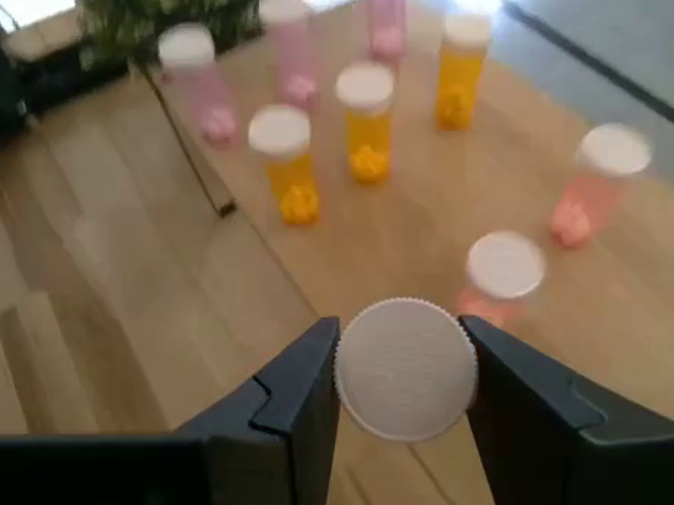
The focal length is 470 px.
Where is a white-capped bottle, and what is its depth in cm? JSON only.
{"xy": [406, 367], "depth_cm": 8.5}
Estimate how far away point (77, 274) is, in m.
0.415
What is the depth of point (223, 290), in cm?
40.2
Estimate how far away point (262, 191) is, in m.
0.267
